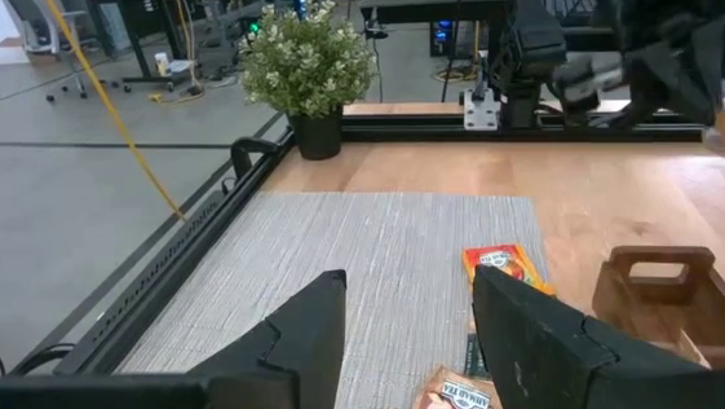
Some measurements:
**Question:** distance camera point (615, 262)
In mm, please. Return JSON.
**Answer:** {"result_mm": 327}

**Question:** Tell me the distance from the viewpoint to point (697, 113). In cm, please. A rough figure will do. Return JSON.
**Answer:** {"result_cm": 30}

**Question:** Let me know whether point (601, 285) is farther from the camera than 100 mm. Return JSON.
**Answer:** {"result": true}

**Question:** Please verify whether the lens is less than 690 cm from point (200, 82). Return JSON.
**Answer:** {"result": true}

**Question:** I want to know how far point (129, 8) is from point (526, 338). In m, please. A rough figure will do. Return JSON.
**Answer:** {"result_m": 4.60}

